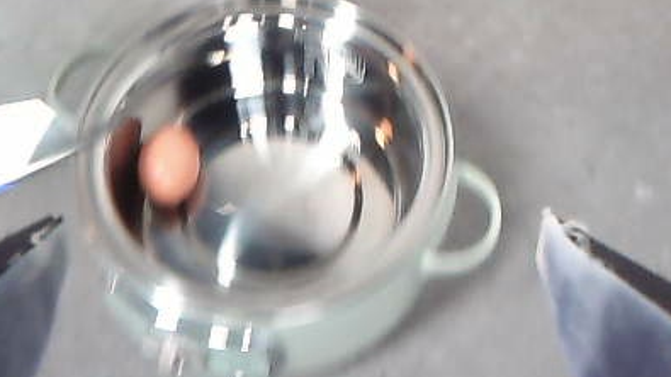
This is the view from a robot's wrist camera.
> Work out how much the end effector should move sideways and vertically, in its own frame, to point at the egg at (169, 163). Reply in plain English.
To line the gripper up with the egg at (169, 163) in its own frame, it should move 101mm left and 164mm down.
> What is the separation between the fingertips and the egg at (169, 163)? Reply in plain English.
The distance from the fingertips to the egg at (169, 163) is 399mm.
